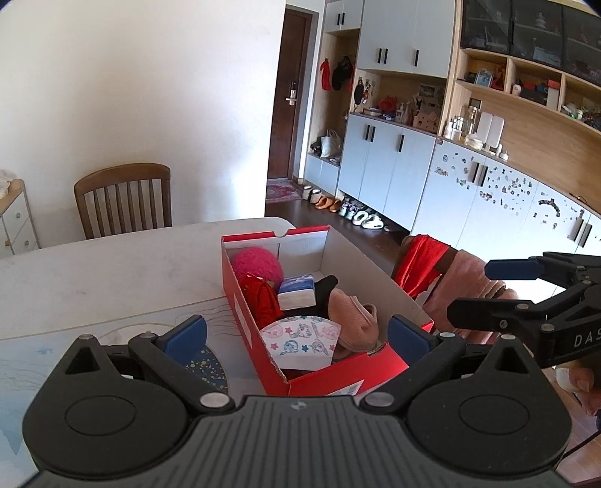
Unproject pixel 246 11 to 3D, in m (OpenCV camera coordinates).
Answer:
(-0.247, -1.143, 0.962)

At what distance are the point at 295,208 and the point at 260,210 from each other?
47.08 inches

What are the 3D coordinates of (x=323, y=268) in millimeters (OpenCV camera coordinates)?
(52, 36, 570)

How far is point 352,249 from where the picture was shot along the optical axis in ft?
1.583

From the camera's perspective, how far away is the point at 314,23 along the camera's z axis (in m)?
2.414

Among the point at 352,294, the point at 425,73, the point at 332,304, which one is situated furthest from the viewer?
the point at 425,73

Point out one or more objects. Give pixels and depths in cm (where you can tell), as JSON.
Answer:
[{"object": "red shoebox", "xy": [244, 319]}, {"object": "blue-white tissue pack", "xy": [297, 291], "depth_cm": 38.4}, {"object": "pink fuzzy ball", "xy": [257, 265], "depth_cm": 42.7}, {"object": "marble table", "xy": [113, 270], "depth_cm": 49.3}, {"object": "red cloth", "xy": [261, 302], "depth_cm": 38.0}]

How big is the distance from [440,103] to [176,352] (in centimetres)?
250.6

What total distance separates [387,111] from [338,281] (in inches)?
97.24

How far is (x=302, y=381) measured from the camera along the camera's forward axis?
251 millimetres

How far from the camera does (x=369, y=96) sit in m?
2.457

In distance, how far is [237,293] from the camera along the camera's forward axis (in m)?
0.362

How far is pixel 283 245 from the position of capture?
19.89 inches

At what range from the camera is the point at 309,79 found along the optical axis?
275.4cm

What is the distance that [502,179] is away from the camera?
1410mm

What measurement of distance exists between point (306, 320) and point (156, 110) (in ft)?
3.870

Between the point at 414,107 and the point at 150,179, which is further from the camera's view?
the point at 414,107

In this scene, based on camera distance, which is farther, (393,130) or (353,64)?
(353,64)
